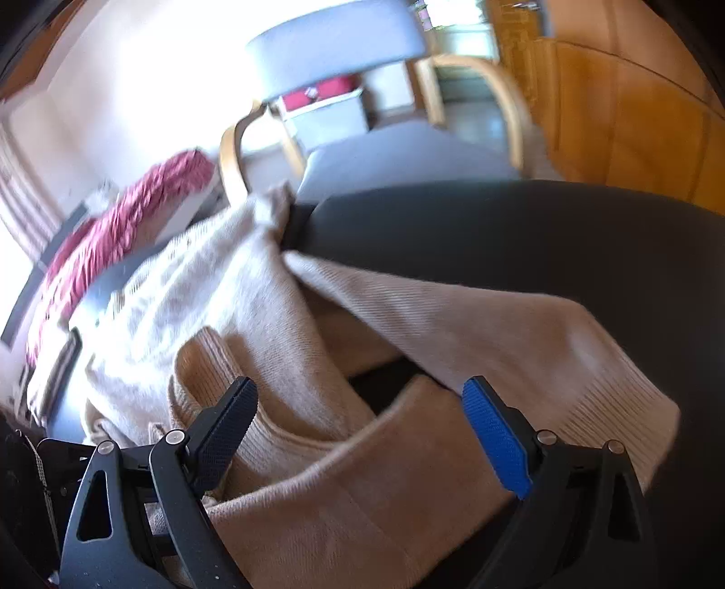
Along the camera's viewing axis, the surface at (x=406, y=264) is 25.2 centimetres out.
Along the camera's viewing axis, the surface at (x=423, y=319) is 18.7 centimetres out.
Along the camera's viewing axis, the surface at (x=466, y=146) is 50.0 centimetres out.
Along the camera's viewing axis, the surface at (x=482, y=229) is 25.0 centimetres out.
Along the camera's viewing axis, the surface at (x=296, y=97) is 160.0 centimetres out.
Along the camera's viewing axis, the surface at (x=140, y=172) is 233.4 centimetres out.
